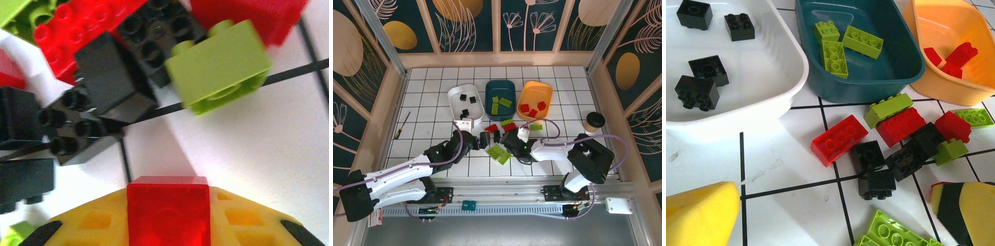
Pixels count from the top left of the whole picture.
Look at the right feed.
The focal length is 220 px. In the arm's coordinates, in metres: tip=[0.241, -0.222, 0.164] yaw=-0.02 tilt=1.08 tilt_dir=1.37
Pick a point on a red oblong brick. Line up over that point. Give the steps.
Red oblong brick: at (839, 138)
Going straight down, the gripper lands at: (798, 231)
Offset right in the image ≈ 0.033 m
Offset up in the image ≈ 0.095 m
Image right, in the arm's axes = (cos(yaw), sin(yaw)) = (cos(-0.02), sin(-0.02)) = (1.000, -0.020)
Image up, in the arm's axes = (-sin(yaw), cos(yaw)) = (0.020, 1.000)
Move = offset right × image right + offset up × image up = 0.033 × (1.000, -0.020) + 0.095 × (0.020, 1.000) = (0.035, 0.094) m
Target = tip + move = (0.241, -0.222) + (0.035, 0.094) = (0.276, -0.128) m
Distance to move = √(0.035² + 0.094²) = 0.100 m
Already lined up (within 0.02 m)? 0.100 ≥ 0.02, so no
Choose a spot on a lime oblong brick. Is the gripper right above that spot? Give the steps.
Lime oblong brick: at (887, 110)
Going straight down, the gripper lands at: (798, 231)
Offset right in the image ≈ 0.092 m
Offset up in the image ≈ 0.139 m
Image right, in the arm's axes = (cos(yaw), sin(yaw)) = (cos(-0.02), sin(-0.02)) = (1.000, -0.020)
Image up, in the arm's axes = (-sin(yaw), cos(yaw)) = (0.020, 1.000)
Move = offset right × image right + offset up × image up = 0.092 × (1.000, -0.020) + 0.139 × (0.020, 1.000) = (0.095, 0.137) m
Target = tip + move = (0.241, -0.222) + (0.095, 0.137) = (0.336, -0.085) m
Distance to move = √(0.095² + 0.137²) = 0.167 m
Lined up (within 0.02 m)? 0.167 ≥ 0.02, so no
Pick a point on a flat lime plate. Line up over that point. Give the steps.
Flat lime plate: at (974, 117)
Going straight down, the gripper lands at: (798, 231)
Offset right in the image ≈ 0.262 m
Offset up in the image ≈ 0.169 m
Image right, in the arm's axes = (cos(yaw), sin(yaw)) = (cos(-0.02), sin(-0.02)) = (1.000, -0.020)
Image up, in the arm's axes = (-sin(yaw), cos(yaw)) = (0.020, 1.000)
Move = offset right × image right + offset up × image up = 0.262 × (1.000, -0.020) + 0.169 × (0.020, 1.000) = (0.265, 0.164) m
Target = tip + move = (0.241, -0.222) + (0.265, 0.164) = (0.506, -0.058) m
Distance to move = √(0.265² + 0.164²) = 0.312 m
Already lined up (within 0.02 m)? 0.312 ≥ 0.02, so no
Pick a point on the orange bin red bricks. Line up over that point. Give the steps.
Orange bin red bricks: at (963, 54)
Going straight down, the gripper lands at: (798, 231)
Offset right in the image ≈ 0.256 m
Offset up in the image ≈ 0.290 m
Image right, in the arm's axes = (cos(yaw), sin(yaw)) = (cos(-0.02), sin(-0.02)) = (1.000, -0.020)
Image up, in the arm's axes = (-sin(yaw), cos(yaw)) = (0.020, 1.000)
Move = offset right × image right + offset up × image up = 0.256 × (1.000, -0.020) + 0.290 × (0.020, 1.000) = (0.262, 0.285) m
Target = tip + move = (0.241, -0.222) + (0.262, 0.285) = (0.503, 0.063) m
Distance to move = √(0.262² + 0.285²) = 0.387 m
Already lined up (within 0.02 m)? 0.387 ≥ 0.02, so no
